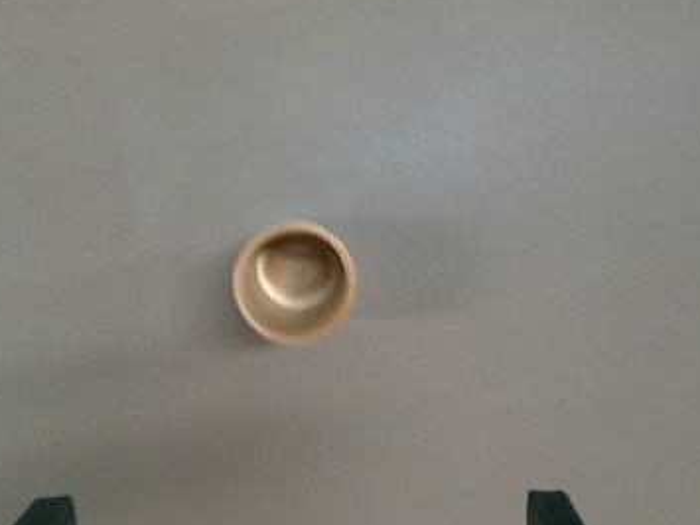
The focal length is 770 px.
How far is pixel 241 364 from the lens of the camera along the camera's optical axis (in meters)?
0.630

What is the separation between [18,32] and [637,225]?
1.745 ft

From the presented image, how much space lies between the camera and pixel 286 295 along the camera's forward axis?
0.599 m

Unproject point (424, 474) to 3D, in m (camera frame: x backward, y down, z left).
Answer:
(-0.643, 0.176, -0.062)

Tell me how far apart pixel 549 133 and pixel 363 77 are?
160 mm

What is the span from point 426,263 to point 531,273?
8.8 cm

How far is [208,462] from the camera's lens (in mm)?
635

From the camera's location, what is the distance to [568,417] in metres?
0.645

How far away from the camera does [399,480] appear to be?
64.3cm

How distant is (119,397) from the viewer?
2.059 ft

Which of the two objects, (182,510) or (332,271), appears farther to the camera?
(182,510)

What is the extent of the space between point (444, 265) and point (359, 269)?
7.0cm

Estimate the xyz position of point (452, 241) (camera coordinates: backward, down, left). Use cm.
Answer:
(-63.1, -1.7, -8.5)

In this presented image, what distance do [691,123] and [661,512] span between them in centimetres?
33.1

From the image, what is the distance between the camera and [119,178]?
2.019 ft

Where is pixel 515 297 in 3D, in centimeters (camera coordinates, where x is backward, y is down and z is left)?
(-63.7, 2.8, -13.8)

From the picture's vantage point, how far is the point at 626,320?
64.2cm

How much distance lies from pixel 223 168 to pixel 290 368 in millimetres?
172

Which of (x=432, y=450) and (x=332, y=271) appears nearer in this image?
(x=332, y=271)

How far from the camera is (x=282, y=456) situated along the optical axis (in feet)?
2.090

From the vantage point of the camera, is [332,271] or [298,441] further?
[298,441]
